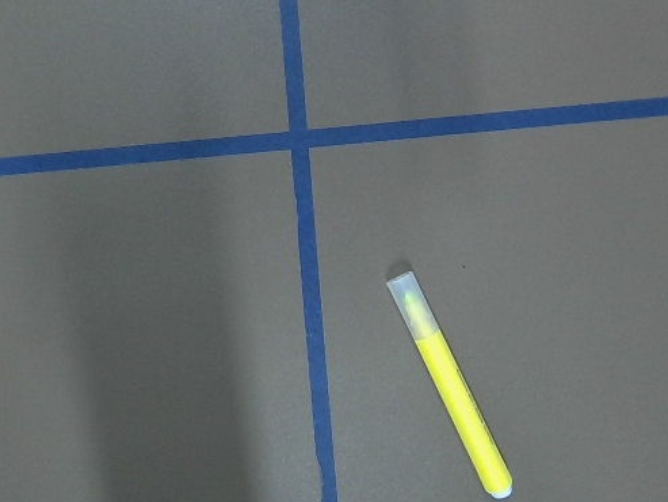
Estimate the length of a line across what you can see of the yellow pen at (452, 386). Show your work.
Actual size ≈ 13.7 cm
Opposite edges: (399, 275), (505, 497)
Size in the image = √((505 − 399)² + (497 − 275)²) = 246 px
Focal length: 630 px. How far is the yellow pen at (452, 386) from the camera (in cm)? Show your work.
Depth = focal length × actual size ÷ size in the image = 630 × 13.7 ÷ 246 = 35.1 cm
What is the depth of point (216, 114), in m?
0.351
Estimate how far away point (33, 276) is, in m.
0.359
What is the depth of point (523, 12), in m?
0.344
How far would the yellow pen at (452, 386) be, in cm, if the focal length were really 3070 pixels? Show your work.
Depth = focal length × actual size ÷ size in the image = 3070 × 13.7 ÷ 246 = 171.0 cm
